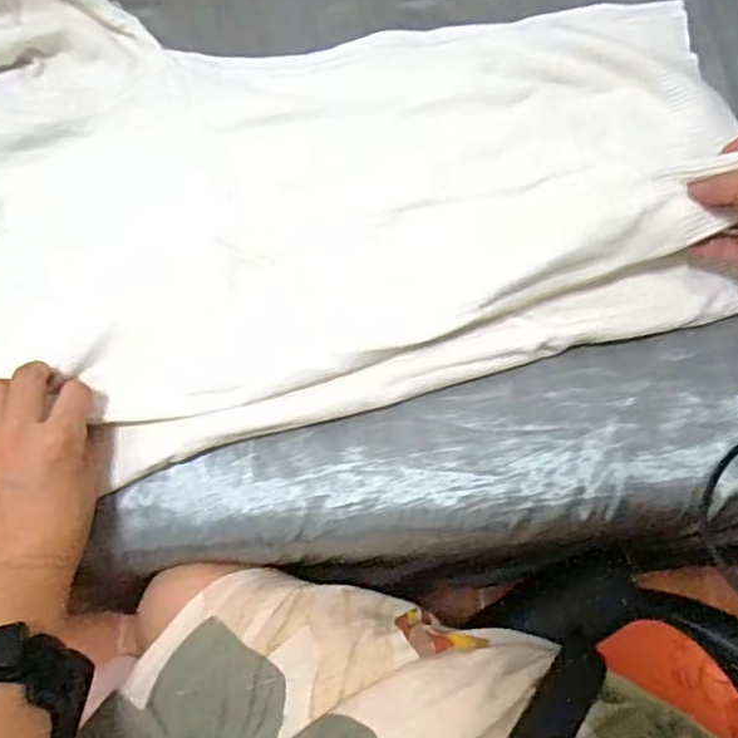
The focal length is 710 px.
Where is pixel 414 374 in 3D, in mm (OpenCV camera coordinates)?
(33, 5, 464)

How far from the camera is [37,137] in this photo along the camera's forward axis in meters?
0.551

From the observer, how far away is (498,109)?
1.834 feet

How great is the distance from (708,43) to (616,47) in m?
0.079

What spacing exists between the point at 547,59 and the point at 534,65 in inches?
0.52

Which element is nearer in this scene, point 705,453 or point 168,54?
point 705,453

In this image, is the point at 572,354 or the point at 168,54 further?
the point at 168,54

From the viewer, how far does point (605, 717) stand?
0.410m

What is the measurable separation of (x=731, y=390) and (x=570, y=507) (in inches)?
5.47

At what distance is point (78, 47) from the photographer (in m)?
0.579

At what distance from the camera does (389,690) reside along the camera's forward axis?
412mm

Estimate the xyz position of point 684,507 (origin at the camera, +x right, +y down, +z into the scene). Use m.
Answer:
(0.211, 0.093, 0.451)

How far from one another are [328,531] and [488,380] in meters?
0.145

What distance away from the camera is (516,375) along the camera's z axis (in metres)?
0.478

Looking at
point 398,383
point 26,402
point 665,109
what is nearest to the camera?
point 26,402

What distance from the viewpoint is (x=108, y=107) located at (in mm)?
561

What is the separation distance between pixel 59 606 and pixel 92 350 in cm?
16.1

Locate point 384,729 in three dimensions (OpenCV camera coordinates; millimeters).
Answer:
(11, 209, 401)

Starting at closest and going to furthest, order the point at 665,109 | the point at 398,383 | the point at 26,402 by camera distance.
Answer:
1. the point at 26,402
2. the point at 398,383
3. the point at 665,109

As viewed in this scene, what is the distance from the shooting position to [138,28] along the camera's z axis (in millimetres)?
577

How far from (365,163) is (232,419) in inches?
8.42

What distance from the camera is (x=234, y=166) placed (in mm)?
536

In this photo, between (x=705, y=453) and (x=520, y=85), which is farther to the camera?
(x=520, y=85)
